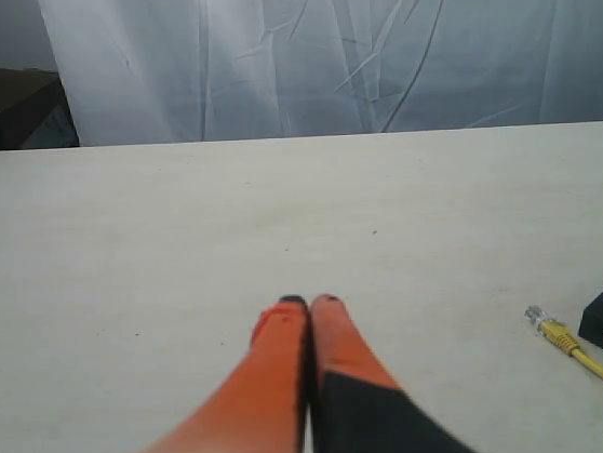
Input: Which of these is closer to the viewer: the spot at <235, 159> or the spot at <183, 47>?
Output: The spot at <235, 159>
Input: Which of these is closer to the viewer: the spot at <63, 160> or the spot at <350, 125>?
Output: The spot at <63, 160>
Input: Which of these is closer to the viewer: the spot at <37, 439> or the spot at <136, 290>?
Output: The spot at <37, 439>
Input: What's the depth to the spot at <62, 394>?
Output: Approximately 36.5 cm
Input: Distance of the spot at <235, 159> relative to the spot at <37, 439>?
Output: Approximately 39.5 cm
